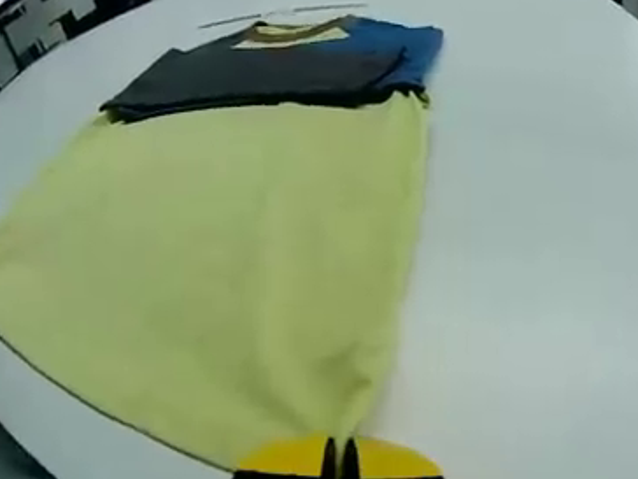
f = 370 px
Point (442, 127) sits 0.216 m from the camera.
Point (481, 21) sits 0.342 m from the camera.
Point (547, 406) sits 0.105 m from the camera.
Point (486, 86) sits 0.243 m from the camera.
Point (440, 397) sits 0.118 m from the camera.
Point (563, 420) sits 0.100 m from the camera.
